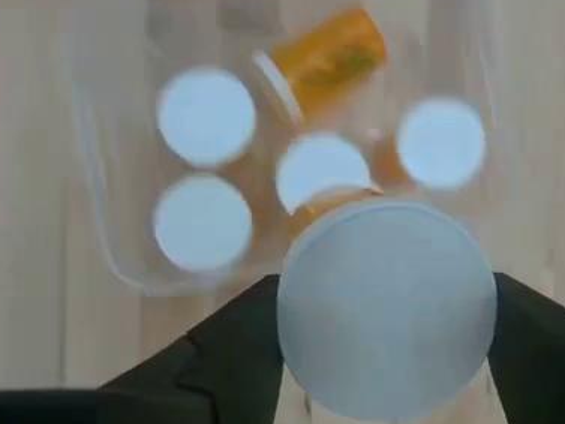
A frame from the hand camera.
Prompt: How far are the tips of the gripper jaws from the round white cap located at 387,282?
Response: 1.6 centimeters

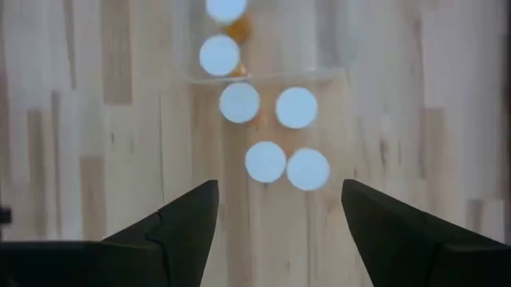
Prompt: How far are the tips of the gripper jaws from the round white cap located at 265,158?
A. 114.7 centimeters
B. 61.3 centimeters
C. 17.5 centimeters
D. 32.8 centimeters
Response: C.

